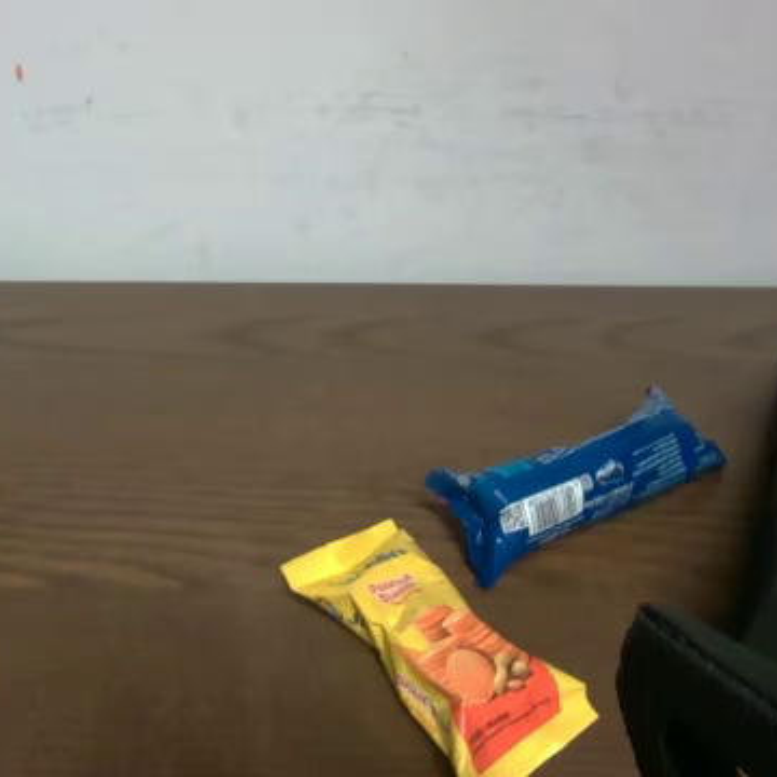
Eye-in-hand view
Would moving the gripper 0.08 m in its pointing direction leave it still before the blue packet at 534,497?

yes

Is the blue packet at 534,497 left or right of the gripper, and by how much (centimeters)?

11 to the right

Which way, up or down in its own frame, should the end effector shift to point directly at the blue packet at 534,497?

down

